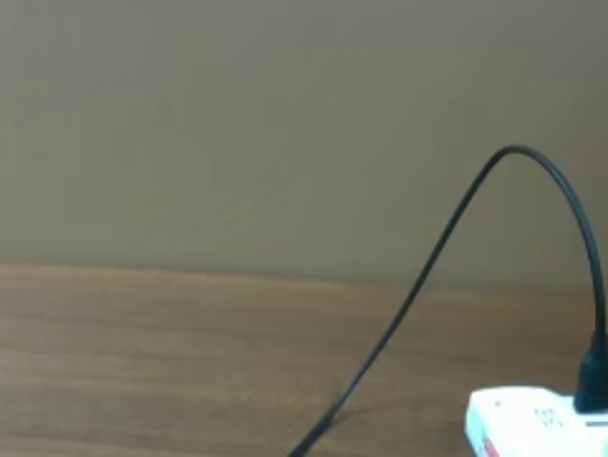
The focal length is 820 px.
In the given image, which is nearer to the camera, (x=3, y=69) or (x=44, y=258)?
(x=3, y=69)

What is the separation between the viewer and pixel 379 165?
0.620m

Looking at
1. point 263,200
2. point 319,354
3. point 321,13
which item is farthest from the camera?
point 263,200

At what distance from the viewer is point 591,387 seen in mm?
364

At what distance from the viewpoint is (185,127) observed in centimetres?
62.0

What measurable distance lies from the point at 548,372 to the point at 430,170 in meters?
0.178

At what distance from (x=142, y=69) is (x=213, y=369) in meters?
0.235

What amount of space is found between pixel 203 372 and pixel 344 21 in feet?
0.861

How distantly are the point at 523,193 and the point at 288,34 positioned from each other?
0.208 m

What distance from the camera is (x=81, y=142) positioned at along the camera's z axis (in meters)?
0.629

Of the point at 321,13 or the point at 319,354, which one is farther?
the point at 321,13

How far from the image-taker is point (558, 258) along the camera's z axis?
637 mm

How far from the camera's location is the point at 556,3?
0.574m

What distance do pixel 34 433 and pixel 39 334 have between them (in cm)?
11.8

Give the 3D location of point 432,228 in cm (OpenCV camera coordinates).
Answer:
(9.8, 0.1, 63.4)

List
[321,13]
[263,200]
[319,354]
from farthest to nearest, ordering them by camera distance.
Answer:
[263,200]
[321,13]
[319,354]

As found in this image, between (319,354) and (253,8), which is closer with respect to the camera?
(319,354)

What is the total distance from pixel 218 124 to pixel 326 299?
15.2 cm

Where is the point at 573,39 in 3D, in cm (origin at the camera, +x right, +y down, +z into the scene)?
(18.5, -12.8, 58.1)

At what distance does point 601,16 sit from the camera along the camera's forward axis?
57.4cm

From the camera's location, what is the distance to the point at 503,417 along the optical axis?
0.370 m

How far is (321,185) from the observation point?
62.8 centimetres

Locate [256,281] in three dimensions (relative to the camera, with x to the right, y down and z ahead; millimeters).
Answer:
(-38, 42, 640)
